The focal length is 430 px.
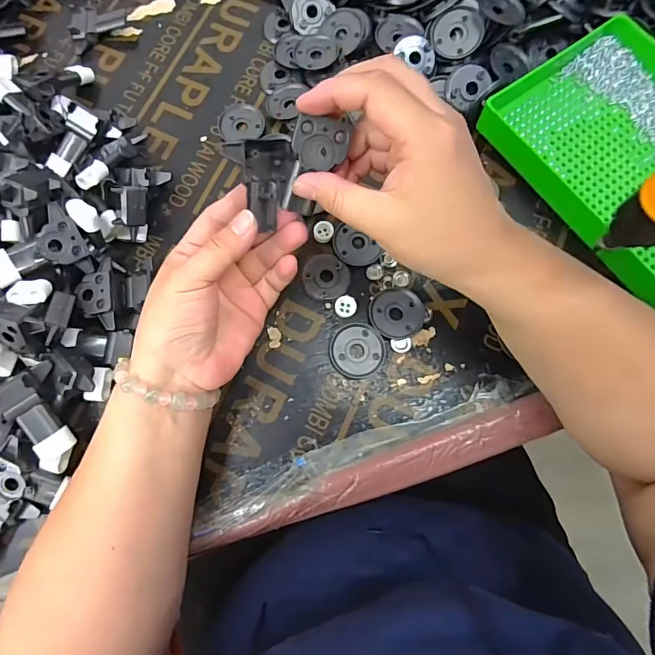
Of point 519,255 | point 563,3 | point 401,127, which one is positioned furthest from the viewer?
point 563,3

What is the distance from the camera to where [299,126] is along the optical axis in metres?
0.235

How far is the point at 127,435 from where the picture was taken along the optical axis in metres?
0.257

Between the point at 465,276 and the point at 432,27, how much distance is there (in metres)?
0.267

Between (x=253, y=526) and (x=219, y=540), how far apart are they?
0.089 feet

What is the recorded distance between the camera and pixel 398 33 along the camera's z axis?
1.239ft

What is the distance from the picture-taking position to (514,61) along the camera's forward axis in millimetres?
394

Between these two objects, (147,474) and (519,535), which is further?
(519,535)

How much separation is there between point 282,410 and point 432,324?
0.141 meters

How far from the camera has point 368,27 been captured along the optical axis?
0.390 meters

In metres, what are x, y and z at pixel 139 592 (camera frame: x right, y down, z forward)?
(-0.117, 0.162, 0.268)

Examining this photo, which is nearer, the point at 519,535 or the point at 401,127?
the point at 401,127

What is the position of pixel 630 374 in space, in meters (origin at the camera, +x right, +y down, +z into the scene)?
(0.168, 0.025, 0.266)

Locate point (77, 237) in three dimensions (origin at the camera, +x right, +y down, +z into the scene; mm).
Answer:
(-195, -71, 312)

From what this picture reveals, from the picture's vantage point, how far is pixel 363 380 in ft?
1.162

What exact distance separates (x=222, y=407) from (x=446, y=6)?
393mm

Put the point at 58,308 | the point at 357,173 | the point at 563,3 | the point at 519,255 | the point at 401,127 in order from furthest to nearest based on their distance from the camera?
the point at 563,3 > the point at 58,308 > the point at 357,173 > the point at 519,255 > the point at 401,127

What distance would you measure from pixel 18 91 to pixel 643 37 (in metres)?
0.535

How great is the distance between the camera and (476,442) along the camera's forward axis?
0.342 metres

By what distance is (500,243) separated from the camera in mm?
236

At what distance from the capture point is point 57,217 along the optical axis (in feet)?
0.993

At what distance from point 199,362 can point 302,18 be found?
1.154 feet
